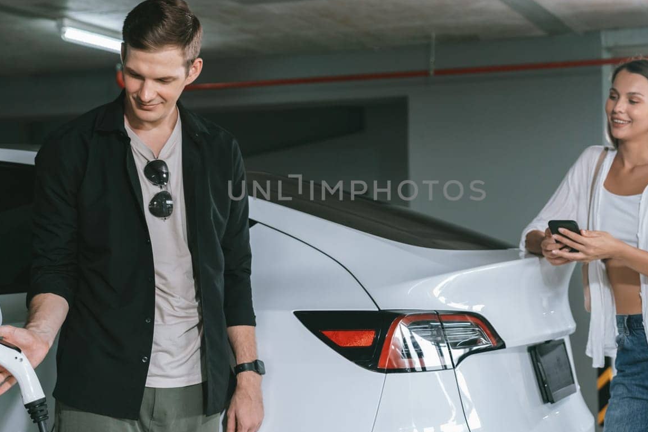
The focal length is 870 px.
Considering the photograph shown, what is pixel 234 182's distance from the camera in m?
1.81

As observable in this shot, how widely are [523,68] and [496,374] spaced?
228 inches

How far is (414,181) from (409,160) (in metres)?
0.20

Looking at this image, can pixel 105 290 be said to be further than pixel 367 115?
No

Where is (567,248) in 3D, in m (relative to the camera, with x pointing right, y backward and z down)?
(0.60, -2.14, 0.08)

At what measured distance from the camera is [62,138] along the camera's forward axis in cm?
168

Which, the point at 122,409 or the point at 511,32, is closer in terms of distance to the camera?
the point at 122,409

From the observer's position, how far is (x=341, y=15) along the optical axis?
687 centimetres

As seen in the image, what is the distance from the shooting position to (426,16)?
6869 mm

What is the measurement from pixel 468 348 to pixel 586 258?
1.35 ft

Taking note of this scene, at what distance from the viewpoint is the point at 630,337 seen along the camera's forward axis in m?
2.25

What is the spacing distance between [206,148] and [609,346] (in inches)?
48.6

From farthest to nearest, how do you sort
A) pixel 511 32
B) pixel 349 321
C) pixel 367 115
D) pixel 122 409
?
pixel 367 115 → pixel 511 32 → pixel 349 321 → pixel 122 409

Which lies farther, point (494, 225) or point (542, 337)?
point (494, 225)

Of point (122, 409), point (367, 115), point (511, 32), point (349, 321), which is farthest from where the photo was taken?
point (367, 115)

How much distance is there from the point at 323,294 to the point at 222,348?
12.7 inches

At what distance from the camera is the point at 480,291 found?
1.98m

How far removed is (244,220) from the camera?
1858 mm

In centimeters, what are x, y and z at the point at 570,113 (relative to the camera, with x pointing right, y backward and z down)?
(219, -763, -91)

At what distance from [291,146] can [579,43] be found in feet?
15.7

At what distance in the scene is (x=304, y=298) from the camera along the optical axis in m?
1.98

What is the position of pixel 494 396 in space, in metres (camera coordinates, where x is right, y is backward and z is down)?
(0.38, -1.95, 0.40)

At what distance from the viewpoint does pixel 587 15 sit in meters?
6.81
